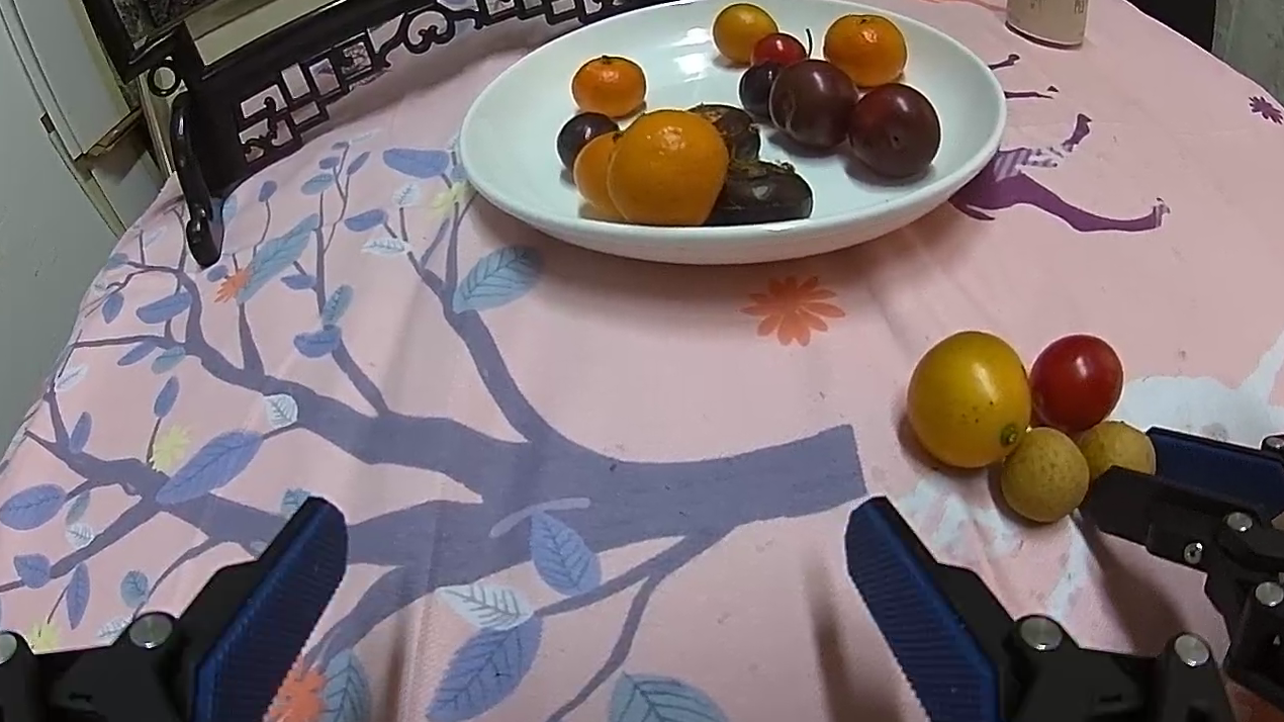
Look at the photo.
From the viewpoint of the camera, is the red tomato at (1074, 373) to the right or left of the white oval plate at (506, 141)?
Right

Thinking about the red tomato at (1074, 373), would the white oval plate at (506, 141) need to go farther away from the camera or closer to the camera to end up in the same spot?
Closer

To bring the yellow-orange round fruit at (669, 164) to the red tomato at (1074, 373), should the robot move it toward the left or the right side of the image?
Right

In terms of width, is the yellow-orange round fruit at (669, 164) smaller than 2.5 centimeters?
Nope

